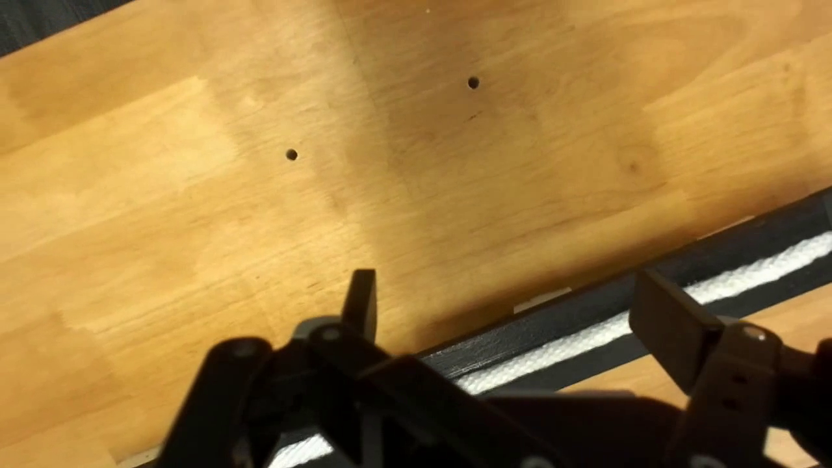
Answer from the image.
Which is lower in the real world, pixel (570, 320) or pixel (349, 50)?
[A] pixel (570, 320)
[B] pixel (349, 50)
B
